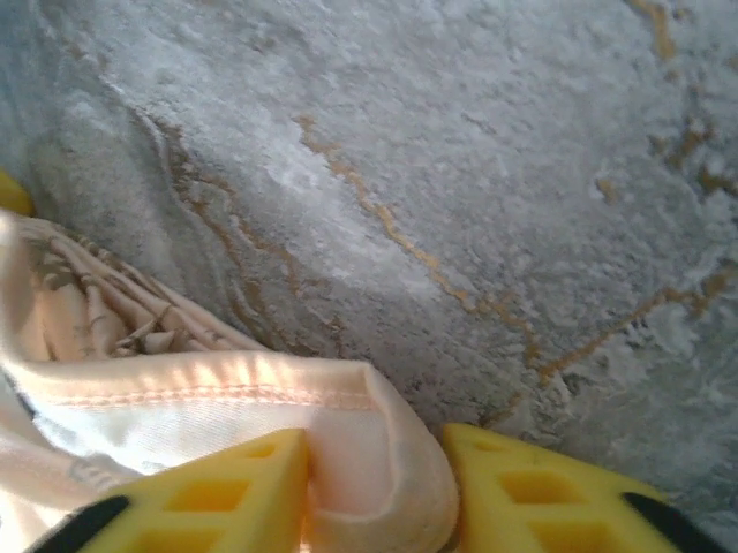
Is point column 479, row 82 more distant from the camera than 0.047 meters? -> Yes.
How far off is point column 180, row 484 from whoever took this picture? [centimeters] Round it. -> Approximately 7 centimeters.
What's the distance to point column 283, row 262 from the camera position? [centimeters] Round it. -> Approximately 11 centimeters.
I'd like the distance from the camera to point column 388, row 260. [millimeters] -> Approximately 94 millimeters.
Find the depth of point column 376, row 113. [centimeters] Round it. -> Approximately 9 centimeters.
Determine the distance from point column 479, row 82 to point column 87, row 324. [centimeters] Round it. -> Approximately 11 centimeters.
